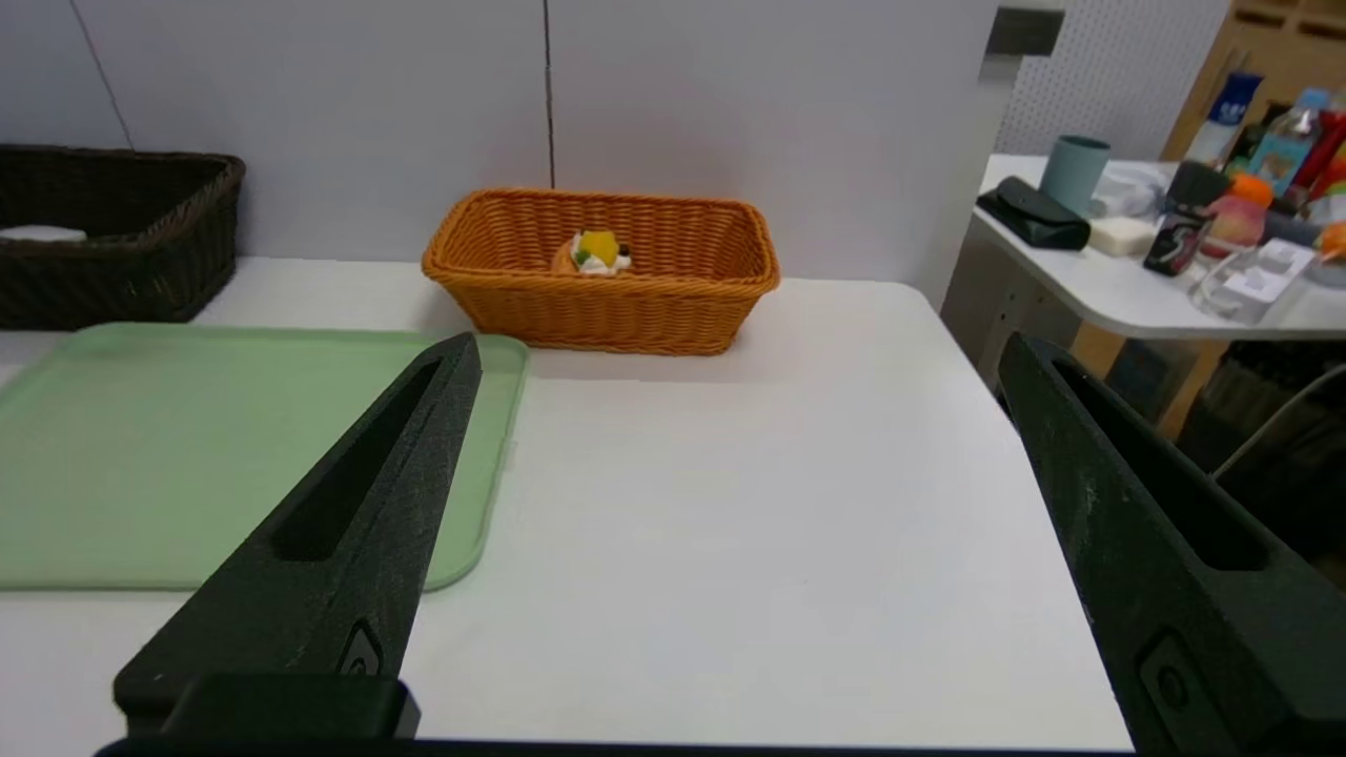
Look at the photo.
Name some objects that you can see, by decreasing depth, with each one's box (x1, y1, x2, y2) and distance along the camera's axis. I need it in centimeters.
1. clear plastic bottle: [1249, 88, 1329, 197]; 104.3 cm
2. grey-green cup: [1039, 136, 1110, 218]; 94.1 cm
3. orange wicker basket: [423, 189, 780, 355]; 70.6 cm
4. yellow and white toy: [569, 230, 632, 275]; 61.9 cm
5. dark brown wicker basket: [0, 146, 245, 329]; 52.9 cm
6. green tray: [0, 324, 528, 590]; 46.6 cm

